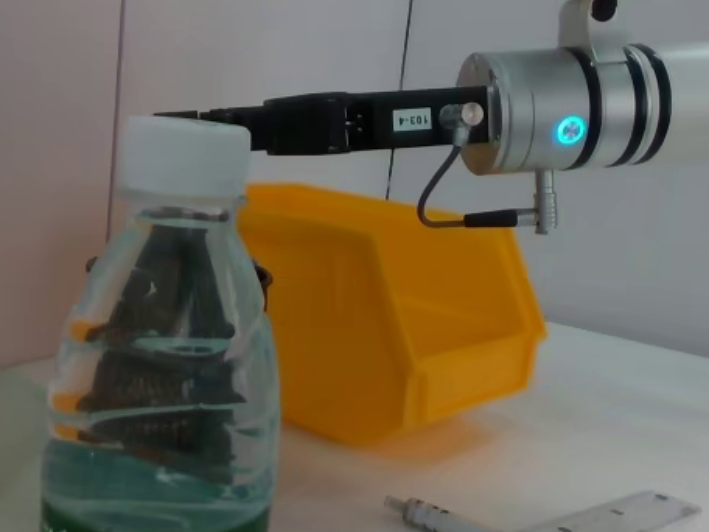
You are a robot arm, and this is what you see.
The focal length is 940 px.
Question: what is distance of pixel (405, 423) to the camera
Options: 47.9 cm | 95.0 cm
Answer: 47.9 cm

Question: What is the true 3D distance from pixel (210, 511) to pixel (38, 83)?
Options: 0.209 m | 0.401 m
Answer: 0.401 m

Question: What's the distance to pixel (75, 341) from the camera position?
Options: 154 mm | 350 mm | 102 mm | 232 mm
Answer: 232 mm

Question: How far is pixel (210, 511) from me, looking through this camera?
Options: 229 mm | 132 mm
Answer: 229 mm

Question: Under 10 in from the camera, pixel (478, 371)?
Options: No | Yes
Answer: No

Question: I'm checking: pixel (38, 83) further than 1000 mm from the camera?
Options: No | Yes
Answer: No

